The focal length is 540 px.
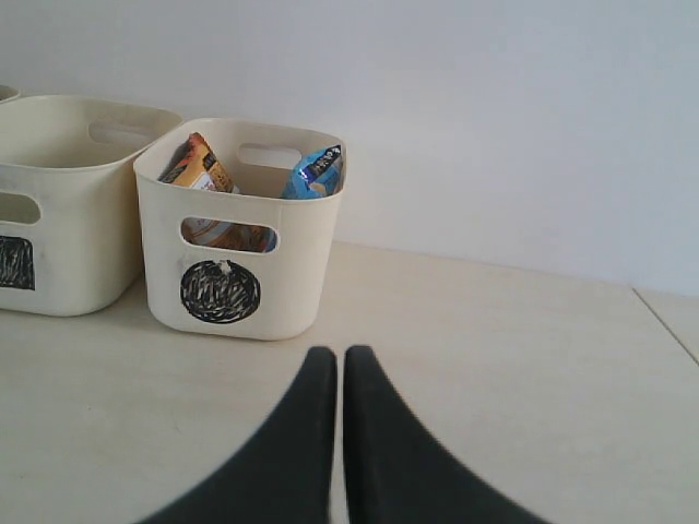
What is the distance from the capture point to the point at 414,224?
2.265ft

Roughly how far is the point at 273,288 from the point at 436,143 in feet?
0.970

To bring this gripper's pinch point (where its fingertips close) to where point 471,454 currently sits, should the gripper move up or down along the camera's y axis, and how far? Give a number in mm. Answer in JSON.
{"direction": "down", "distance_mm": 126}

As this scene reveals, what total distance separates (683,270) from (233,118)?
59.2 cm

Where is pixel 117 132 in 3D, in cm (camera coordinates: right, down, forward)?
(-27.7, -12.9, 65.3)

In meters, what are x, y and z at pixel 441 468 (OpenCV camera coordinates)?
(0.012, 0.030, 0.072)

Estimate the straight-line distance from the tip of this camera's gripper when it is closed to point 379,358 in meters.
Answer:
0.376

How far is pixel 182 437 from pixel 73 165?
41.4 cm

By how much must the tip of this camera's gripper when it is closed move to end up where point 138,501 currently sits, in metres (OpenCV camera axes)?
(-0.125, 0.126, 0.207)

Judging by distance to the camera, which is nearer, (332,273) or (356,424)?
(356,424)

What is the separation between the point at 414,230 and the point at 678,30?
357 millimetres

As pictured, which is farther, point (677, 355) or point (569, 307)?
point (569, 307)

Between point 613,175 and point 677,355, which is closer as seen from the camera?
point 677,355

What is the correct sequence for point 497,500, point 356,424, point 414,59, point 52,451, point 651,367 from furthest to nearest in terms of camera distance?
point 414,59
point 651,367
point 52,451
point 356,424
point 497,500

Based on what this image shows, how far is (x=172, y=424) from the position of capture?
0.386 meters

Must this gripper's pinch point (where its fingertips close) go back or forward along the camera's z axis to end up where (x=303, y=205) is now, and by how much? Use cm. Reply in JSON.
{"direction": "forward", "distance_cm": 30.1}

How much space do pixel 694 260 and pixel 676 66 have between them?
247 mm

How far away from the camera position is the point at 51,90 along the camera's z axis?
652mm

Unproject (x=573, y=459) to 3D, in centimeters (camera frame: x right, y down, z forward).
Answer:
(17.0, 16.5, 40.7)

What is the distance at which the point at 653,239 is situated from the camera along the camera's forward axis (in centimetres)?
67.4

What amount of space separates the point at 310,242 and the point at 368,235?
26.3 cm

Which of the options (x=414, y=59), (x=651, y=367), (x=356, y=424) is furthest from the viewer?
(x=414, y=59)

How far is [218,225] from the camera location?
0.491 m

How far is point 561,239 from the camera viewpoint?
0.683 meters

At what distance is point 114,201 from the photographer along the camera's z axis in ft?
1.513

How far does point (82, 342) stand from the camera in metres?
0.456

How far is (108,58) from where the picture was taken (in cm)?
63.1
